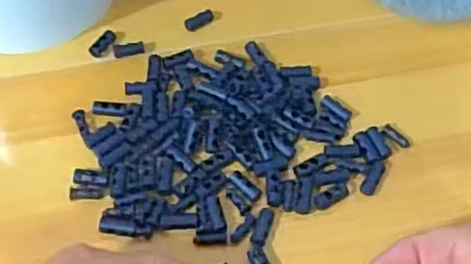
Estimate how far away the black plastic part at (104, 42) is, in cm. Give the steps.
Edges: (113, 31), (92, 56)
True size ≈ 1.9 cm
Apparent size = √((113 − 92)² + (56 − 31)²) = 33 px
Focal length ≈ 660 px
Distance from the camera = focal length × true size / apparent size = 660 × 1.9 / 33 = 38.0 cm
